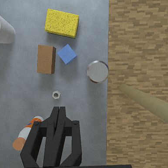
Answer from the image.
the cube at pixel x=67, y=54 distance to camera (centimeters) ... 33
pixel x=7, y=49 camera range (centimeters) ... 37
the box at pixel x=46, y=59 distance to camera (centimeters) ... 34
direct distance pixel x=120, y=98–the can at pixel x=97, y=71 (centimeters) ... 98
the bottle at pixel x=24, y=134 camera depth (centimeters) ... 31
